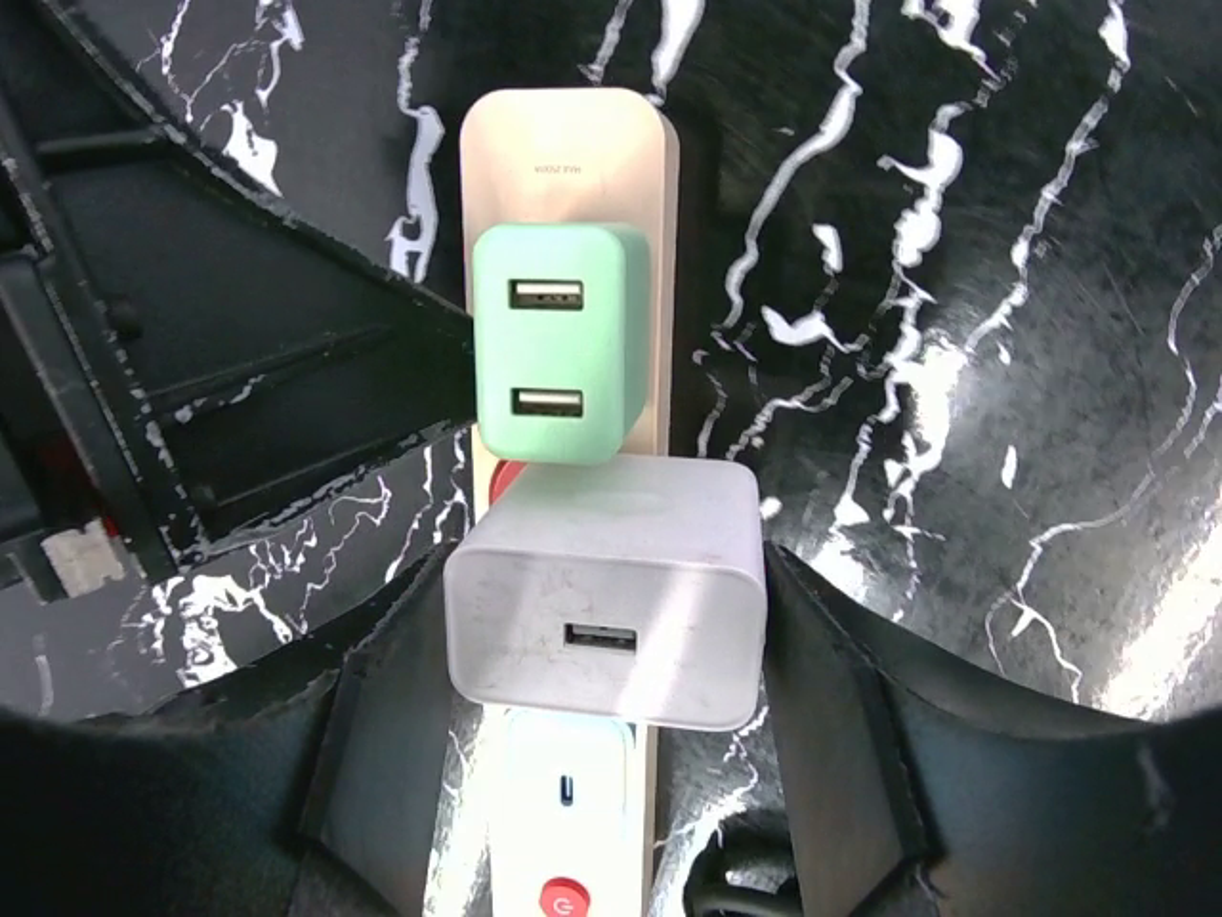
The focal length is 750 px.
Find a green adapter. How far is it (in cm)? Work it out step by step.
Pixel: (558, 287)
Edges: (560, 224), (560, 463)
Apparent size = 463 - 224 = 239 px
Actual size ~ 4.0 cm
Depth = focal length * actual size / apparent size = 750 * 4.0 / 239 = 12.6 cm
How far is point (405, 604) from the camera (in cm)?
11.0
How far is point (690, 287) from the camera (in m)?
0.191
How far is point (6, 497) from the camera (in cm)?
9.8
